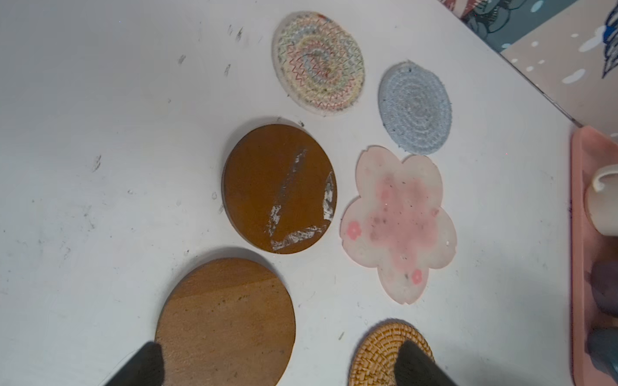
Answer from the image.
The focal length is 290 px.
> closer one? the spot at pixel (334, 272) / the spot at pixel (121, 284)
Use a full sentence.
Comparing the spot at pixel (334, 272) with the spot at pixel (121, 284), the nearer to the camera is the spot at pixel (121, 284).
> How far from the camera would you say the spot at pixel (231, 214) is? Use a full sentence.
The distance from the camera to the spot at pixel (231, 214) is 23.6 cm.
> Now determine: the spot at pixel (351, 82) or the spot at pixel (123, 11), which is farther from the camera? Use a full sentence.
Comparing the spot at pixel (123, 11) and the spot at pixel (351, 82), the more distant object is the spot at pixel (351, 82).
> How far is the spot at pixel (441, 42) from where the picture was taken? Use a full sentence.
In camera coordinates, the spot at pixel (441, 42) has a depth of 40.3 cm.
> What's the depth to the spot at pixel (140, 300)? Use a full sentence.
Seen from the camera, the spot at pixel (140, 300) lies at a depth of 20.6 cm.
